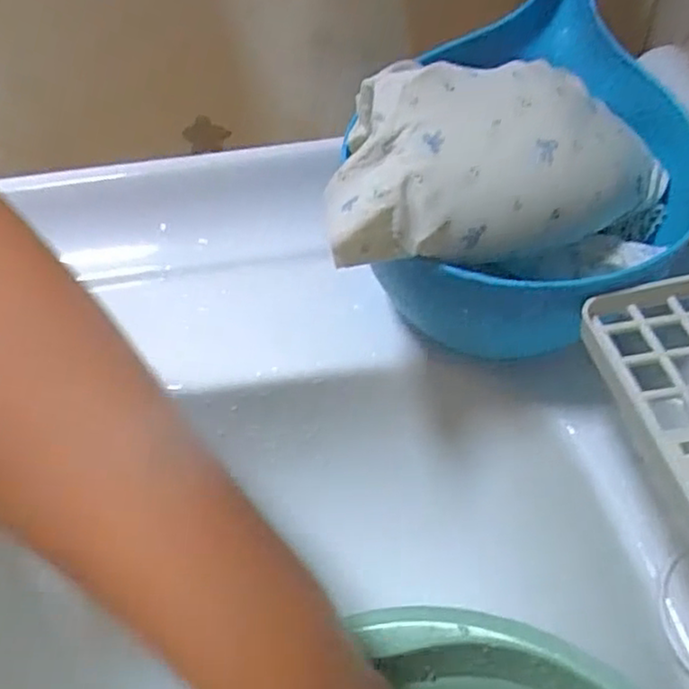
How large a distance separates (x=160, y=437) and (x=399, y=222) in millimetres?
117

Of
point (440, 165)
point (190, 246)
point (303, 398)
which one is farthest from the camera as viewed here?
point (190, 246)

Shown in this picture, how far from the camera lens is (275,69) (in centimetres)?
44.5

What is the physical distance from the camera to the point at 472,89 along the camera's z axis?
27.2cm

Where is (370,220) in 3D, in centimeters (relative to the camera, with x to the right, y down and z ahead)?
(0.9, -4.6, 25.7)

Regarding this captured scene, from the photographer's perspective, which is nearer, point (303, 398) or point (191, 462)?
point (191, 462)

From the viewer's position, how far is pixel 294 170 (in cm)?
39.4

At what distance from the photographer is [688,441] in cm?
23.6

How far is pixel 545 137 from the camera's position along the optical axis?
271 millimetres

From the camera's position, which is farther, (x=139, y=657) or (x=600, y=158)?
(x=139, y=657)

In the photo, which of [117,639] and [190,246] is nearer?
[117,639]

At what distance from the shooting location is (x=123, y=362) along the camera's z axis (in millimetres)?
224

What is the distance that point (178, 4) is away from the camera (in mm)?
362

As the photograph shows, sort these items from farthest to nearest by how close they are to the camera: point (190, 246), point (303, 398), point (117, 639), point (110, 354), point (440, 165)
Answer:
point (190, 246), point (303, 398), point (117, 639), point (440, 165), point (110, 354)

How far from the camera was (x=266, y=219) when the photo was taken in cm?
39.8

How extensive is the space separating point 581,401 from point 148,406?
0.670ft

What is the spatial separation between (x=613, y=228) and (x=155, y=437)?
22.3 cm

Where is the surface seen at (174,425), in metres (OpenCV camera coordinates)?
(-0.056, 0.026, 0.226)

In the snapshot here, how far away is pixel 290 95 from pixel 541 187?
26.0cm

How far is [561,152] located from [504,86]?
0.035m

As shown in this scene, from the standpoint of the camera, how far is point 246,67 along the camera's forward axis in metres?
0.436

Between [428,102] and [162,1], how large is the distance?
17.2cm

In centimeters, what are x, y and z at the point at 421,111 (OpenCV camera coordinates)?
(2.9, -8.8, 26.3)
